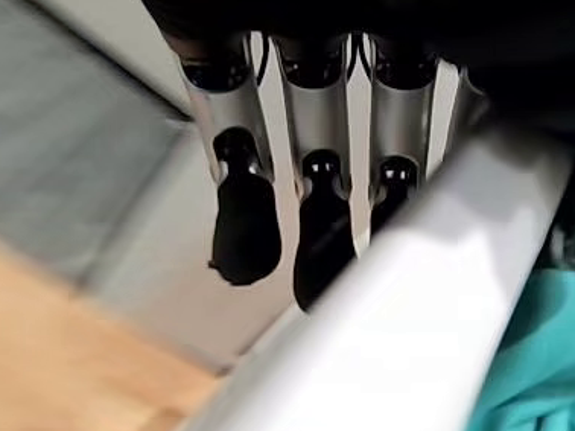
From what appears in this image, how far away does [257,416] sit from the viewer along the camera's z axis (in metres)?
0.05

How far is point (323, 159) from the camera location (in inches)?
5.31

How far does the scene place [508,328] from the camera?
96 millimetres

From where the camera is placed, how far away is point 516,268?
0.07 metres

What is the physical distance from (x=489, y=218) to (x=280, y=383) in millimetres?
39

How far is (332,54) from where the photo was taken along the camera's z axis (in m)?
0.11

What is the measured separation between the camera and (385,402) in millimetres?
55

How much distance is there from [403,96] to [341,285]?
2.57 inches

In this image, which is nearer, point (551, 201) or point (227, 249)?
point (551, 201)

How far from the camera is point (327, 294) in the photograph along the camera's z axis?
0.204 feet

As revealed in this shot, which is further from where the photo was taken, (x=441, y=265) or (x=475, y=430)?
(x=475, y=430)

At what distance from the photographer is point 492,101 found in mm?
73

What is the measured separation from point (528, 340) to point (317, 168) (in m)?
0.07

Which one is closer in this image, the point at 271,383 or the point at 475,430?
the point at 271,383

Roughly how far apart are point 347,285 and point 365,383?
1.3 cm

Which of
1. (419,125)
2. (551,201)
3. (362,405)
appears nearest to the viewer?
(362,405)

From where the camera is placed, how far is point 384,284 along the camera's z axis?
0.198ft

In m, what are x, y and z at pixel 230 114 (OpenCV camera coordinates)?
(-0.014, -0.026, 0.126)

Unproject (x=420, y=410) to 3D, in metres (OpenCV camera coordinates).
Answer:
(0.016, 0.024, 0.055)

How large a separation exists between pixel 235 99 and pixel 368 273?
0.247 feet

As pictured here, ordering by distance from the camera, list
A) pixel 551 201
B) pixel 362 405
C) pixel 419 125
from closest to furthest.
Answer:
pixel 362 405 → pixel 551 201 → pixel 419 125

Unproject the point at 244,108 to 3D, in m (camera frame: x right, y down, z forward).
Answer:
(-0.011, -0.027, 0.126)

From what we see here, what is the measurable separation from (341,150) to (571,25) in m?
0.09
